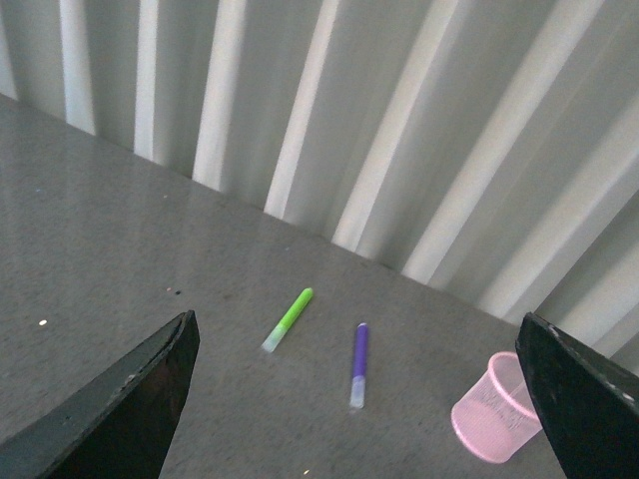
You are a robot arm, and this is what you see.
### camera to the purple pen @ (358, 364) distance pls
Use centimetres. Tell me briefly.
The range from the camera to the purple pen @ (358, 364) is 50.7 cm.

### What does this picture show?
Two pen-like objects, one green and one purple, and a pink cup on a dark grey surface in front of a pale curtain, with dark gripper fingers at the edges.

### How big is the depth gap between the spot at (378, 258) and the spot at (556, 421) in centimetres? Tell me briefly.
Relative to the spot at (556, 421), the spot at (378, 258) is further back by 66.8 cm.

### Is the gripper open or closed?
Open

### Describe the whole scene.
A dark grey, speckled surface holds a green pen-like object and a purple one, with a pink cup off to the right. Behind them hangs a pale grey curtain with deep folds. Two black gripper fingers reach in from the lower left and lower right.

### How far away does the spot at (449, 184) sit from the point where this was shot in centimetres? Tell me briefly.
From the viewpoint of this photo, the spot at (449, 184) is 64.9 cm away.

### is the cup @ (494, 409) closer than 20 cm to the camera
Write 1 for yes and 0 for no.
0

